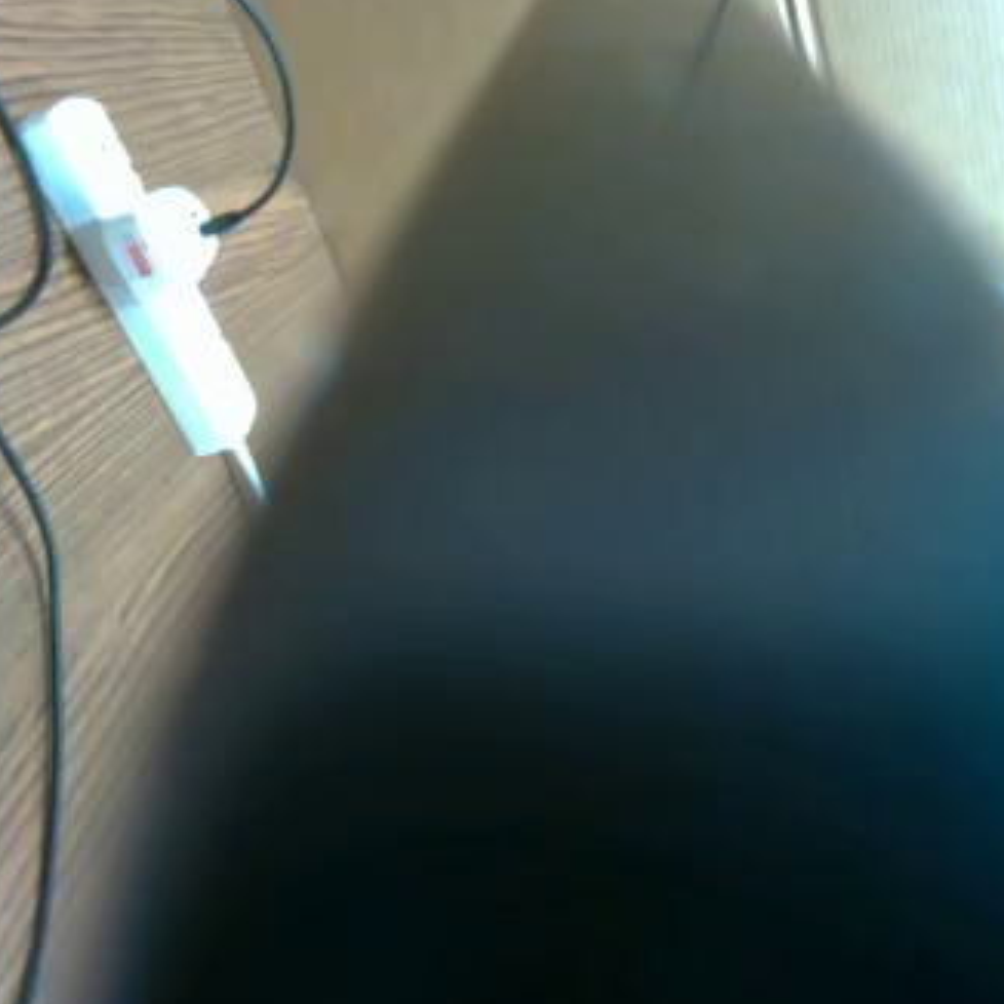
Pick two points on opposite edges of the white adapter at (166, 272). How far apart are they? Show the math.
Physical size ≈ 20.3 cm
Opposite edges: (65, 98), (252, 421)
Size in the image = sqrt((252 - 65)^2 + (421 - 98)^2) = 373 px
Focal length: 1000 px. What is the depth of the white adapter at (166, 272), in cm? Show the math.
Depth = focal length * physical size / size in the image = 1000 * 20.3 / 373 = 54.4 cm
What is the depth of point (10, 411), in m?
0.464
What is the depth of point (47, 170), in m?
0.519
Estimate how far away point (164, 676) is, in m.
0.528
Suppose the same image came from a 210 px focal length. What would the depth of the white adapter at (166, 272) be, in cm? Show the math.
Depth = focal length * physical size / size in the image = 210 * 20.3 / 373 = 11.4 cm
